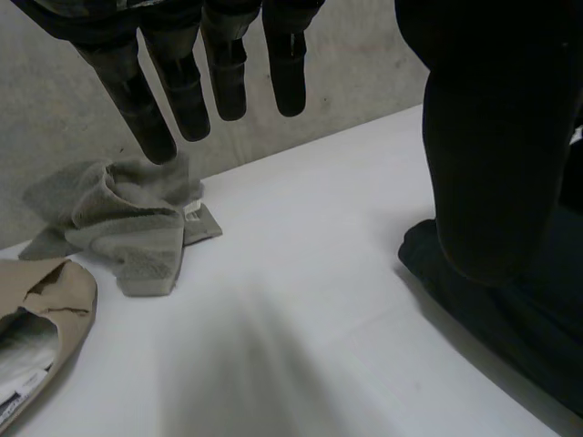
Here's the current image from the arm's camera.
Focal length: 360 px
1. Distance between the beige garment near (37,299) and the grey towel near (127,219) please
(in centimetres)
12.9
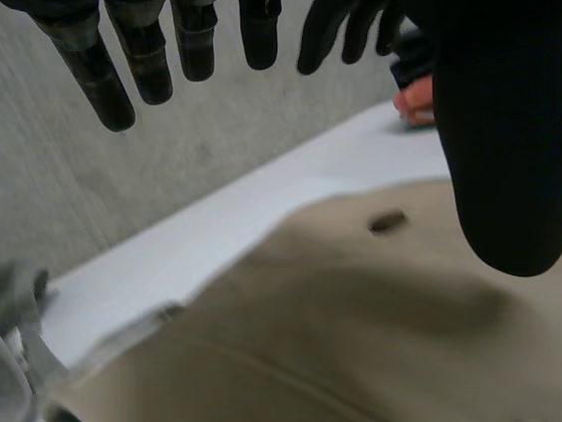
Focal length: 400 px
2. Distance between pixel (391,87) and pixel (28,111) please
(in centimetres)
74.2
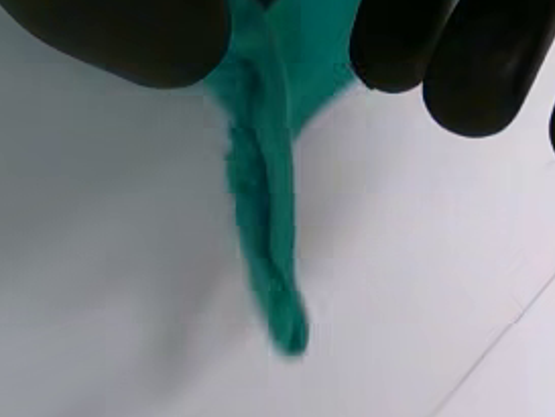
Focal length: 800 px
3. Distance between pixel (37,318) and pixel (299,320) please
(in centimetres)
7.6
